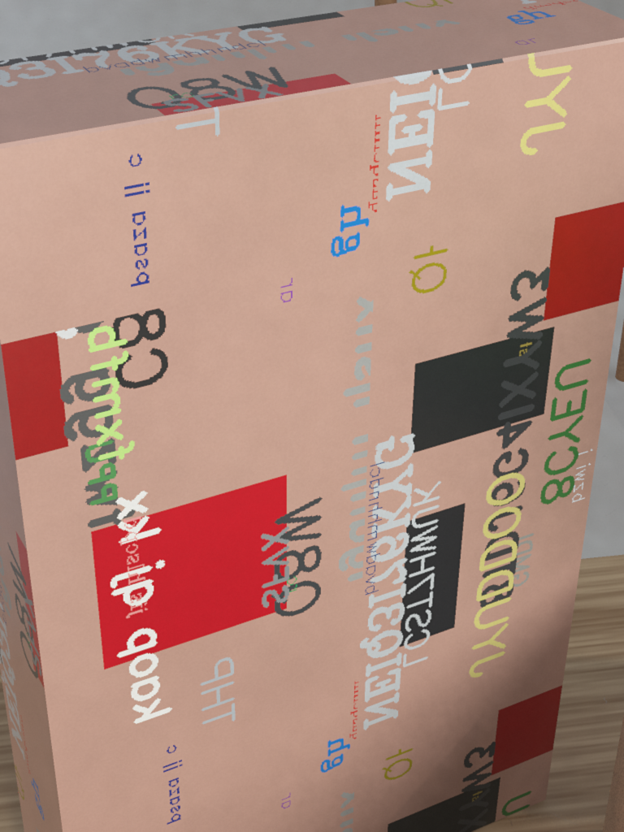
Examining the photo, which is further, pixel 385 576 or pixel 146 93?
pixel 385 576

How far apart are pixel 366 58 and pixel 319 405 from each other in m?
0.09

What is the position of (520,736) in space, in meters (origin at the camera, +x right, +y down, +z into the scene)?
(0.075, 0.115, 0.498)

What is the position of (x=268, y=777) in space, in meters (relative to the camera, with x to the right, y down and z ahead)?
(-0.014, 0.115, 0.443)

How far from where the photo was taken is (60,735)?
39.1cm

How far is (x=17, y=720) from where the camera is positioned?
43.4cm

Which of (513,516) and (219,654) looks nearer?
(219,654)

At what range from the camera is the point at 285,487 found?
1.262 feet

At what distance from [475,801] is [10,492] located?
9.32 inches

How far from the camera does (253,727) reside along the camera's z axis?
42.8 cm

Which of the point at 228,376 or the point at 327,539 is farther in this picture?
the point at 327,539

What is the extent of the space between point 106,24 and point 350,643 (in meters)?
3.28

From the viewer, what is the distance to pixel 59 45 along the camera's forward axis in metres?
3.35

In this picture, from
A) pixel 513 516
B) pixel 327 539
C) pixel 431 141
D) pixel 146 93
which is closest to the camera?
pixel 146 93

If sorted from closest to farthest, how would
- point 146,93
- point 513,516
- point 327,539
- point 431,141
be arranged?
point 146,93 < point 431,141 < point 327,539 < point 513,516

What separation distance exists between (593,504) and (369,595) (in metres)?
1.42

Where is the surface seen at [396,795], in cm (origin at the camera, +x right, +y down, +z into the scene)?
(2.9, 13.2, 48.1)

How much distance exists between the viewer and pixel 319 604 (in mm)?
415

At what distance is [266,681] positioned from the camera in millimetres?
420

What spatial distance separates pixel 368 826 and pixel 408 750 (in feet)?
0.11

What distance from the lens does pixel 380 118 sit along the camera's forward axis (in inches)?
13.38

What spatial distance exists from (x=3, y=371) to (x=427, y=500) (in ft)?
0.47

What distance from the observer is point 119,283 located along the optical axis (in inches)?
12.90
